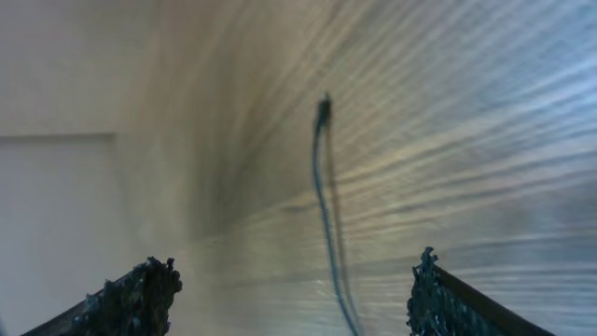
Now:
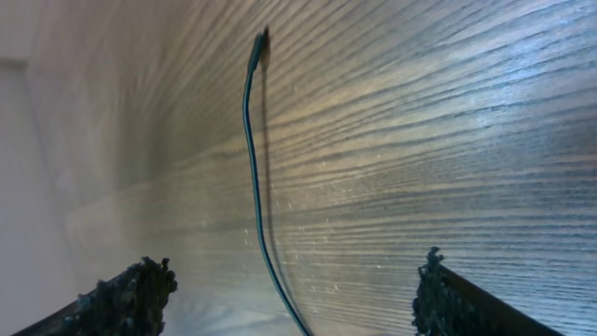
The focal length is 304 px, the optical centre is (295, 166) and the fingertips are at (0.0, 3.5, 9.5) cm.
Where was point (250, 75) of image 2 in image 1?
[315, 136]
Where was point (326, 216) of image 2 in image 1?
[402, 267]
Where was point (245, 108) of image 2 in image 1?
[313, 165]
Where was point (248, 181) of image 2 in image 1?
[320, 233]
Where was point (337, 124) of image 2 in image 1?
[404, 178]
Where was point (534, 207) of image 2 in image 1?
out of view
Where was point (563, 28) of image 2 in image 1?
out of view
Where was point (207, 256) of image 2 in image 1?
[280, 306]
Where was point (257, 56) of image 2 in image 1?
[320, 119]
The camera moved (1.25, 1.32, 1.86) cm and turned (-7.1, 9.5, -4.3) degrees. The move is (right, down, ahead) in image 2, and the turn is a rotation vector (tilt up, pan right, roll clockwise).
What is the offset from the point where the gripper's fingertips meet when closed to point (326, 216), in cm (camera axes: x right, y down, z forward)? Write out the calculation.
Match in image 1: (402, 267)
Lens distortion: small
Without the rotation = (402, 267) rotated by (7.1, -9.5, 4.3) degrees = (340, 229)
Shift in x = 340 - 326 = 14 px
Pixels from centre = 340 - 295 = 45 px
Depth = (focal length · move right - pixels from centre · move ahead) / shift = (304 · 1.25 - 45 · 1.86) / 14 = (380 - 83.7) / 14 = 296.3 / 14 = 21.2 cm
Right of the camera = (x - centre x) · depth / focal length = (326 - 295) · 21.2 / 304 = 2.2 cm
Down from the camera = (y - centre y) · depth / focal length = (216 - 166) · 21.2 / 304 = 3.5 cm
Offset = (right, down, depth) - fingertips = (2.2, 3.5, 21.2) - (0.0, 3.5, 9.5) = (2.2, 0.0, 11.7) cm
Between the fingers? no
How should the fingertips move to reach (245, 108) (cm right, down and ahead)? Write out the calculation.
Match in image 1: (313, 165)
Lens distortion: small
Without the rotation = (313, 165) rotated by (7.1, -9.5, 4.3) degrees = (264, 126)
Shift in x = 264 - 245 = 19 px
Pixels from centre = 264 - 295 = -31 px
Depth = (focal length · move right - pixels from centre · move ahead) / shift = (304 · 1.25 - (-31) · 1.86) / 19 = (380 - (-57.66)) / 19 = 437.66 / 19 = 23.0 cm
Right of the camera = (x - centre x) · depth / focal length = (245 - 295) · 23.0 / 304 = -3.8 cm
Down from the camera = (y - centre y) · depth / focal length = (108 - 166) · 23.0 / 304 = -4.4 cm
Offset = (right, down, depth) - fingertips = (-3.8, -4.4, 23.0) - (0.0, 3.5, 9.5) = (-3.8, -7.9, 13.5) cm
Between the fingers? no
